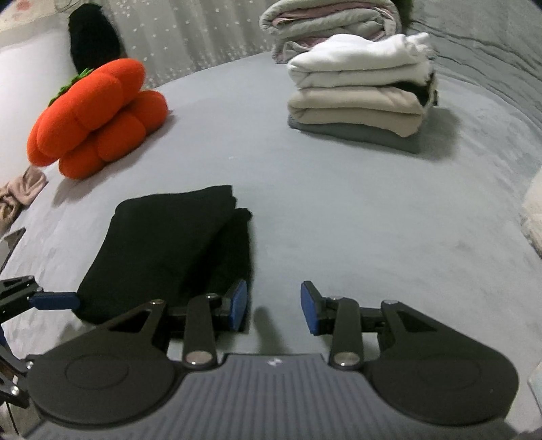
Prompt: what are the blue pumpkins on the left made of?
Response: they're orange, and look like soft fabric

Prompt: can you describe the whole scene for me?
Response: a black gripper reaches in from the bottom over a pale grey, fabric-covered surface, with a folded black cloth item just ahead of it. two soft orange pumpkin shapes sit at the upper left, and stacks of folded fabric in white, beige and grey are at the back. part of another black device with a blue tip pokes in at the left edge.

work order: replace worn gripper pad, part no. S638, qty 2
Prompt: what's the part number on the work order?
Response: S638

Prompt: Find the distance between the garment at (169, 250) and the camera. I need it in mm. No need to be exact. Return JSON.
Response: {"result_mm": 206}

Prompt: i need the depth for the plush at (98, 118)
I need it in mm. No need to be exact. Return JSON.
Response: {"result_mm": 415}

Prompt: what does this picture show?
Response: a black gripper over a light grey surface with a folded black cloth, orange pumpkin-shaped cushions and stacks of folded fabric.

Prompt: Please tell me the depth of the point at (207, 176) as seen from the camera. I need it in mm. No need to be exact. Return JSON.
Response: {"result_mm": 338}

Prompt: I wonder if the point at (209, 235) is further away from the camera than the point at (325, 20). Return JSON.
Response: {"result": false}

